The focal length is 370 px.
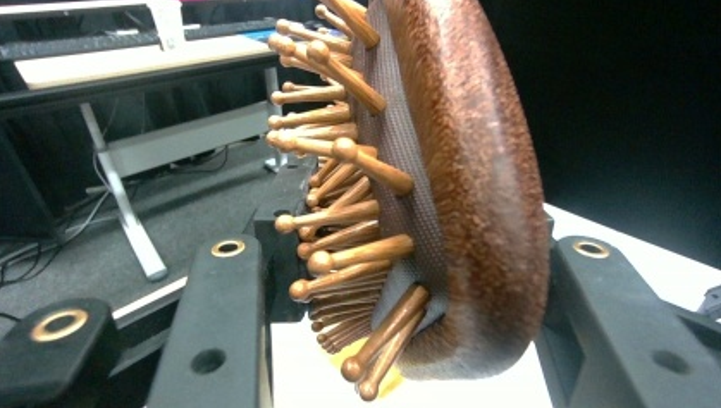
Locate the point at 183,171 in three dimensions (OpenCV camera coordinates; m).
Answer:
(-0.951, -0.175, 2.001)

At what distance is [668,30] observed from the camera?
1.479 feet

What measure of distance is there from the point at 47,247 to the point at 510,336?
1941 mm

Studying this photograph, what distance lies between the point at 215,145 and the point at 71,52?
65.1cm

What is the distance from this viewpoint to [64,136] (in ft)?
5.097

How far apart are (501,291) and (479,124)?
29 mm

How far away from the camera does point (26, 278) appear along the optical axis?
4.466 feet

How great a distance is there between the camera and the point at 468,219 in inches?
2.52

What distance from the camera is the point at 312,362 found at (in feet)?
1.146

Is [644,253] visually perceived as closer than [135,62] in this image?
Yes

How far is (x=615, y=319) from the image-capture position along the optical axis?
0.199ft

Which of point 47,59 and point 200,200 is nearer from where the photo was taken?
point 47,59

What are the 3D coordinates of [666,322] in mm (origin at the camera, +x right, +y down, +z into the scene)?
(50, 19, 60)

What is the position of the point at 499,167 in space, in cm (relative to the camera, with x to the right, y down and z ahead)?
(2.3, -0.6, 6.3)

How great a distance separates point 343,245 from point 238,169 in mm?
2042

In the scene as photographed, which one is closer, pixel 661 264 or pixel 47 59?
pixel 661 264

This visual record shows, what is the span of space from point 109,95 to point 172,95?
3.168 feet

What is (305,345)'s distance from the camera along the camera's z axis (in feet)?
1.199

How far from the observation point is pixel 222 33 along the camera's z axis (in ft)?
4.321

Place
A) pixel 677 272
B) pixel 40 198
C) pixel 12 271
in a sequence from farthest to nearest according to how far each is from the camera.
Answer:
pixel 12 271 > pixel 40 198 > pixel 677 272

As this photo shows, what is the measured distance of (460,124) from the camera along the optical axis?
2.54 inches

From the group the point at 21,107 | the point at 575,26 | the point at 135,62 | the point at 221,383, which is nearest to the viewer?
the point at 221,383
